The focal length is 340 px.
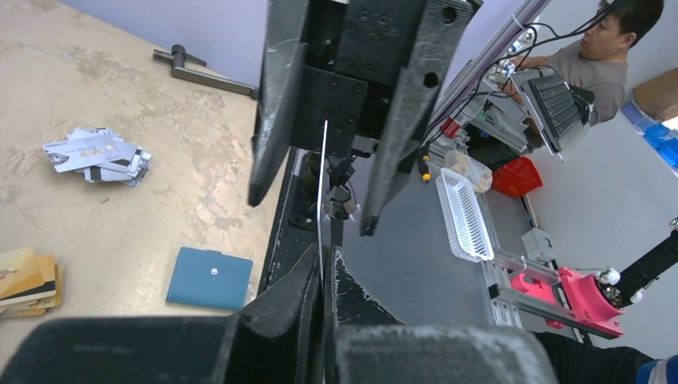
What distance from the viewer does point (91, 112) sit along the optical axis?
23.11 inches

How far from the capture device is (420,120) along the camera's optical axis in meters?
0.16

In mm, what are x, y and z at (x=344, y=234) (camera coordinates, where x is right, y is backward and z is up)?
(-1, -690, -80)

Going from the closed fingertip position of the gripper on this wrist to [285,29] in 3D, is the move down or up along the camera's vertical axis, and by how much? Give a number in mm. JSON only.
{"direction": "up", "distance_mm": 104}

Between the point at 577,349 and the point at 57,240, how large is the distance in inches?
46.90

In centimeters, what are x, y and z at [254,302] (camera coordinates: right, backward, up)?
(-2.2, -8.6, -2.7)

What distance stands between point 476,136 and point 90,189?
1.44 metres

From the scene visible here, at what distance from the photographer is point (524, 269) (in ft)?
2.91

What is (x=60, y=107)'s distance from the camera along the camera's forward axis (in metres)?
0.56

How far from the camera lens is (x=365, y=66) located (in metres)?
0.19

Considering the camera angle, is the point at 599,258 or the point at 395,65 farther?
the point at 599,258

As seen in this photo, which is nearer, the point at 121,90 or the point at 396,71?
the point at 396,71

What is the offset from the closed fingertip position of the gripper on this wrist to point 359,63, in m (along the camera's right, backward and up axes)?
(0.016, -0.039, 0.096)

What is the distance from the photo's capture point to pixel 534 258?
2474mm

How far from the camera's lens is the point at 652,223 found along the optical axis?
6.891 feet

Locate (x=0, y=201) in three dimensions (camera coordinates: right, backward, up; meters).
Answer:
(-0.448, -0.444, -0.008)

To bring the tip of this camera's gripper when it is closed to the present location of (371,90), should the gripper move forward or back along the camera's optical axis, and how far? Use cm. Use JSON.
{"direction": "forward", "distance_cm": 4.7}

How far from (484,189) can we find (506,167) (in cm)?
207.6

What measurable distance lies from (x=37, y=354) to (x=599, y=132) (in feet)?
10.76

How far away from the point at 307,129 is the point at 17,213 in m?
0.48

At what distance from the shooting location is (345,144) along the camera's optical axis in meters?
0.21

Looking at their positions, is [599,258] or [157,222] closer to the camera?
[157,222]

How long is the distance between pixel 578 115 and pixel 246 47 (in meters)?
0.80

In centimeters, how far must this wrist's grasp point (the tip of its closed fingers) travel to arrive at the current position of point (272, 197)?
53.8

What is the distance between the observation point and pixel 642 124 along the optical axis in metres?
2.42

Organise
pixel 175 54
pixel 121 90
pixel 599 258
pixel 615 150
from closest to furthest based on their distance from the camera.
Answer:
pixel 121 90, pixel 175 54, pixel 599 258, pixel 615 150

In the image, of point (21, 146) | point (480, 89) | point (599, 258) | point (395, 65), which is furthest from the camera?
point (599, 258)
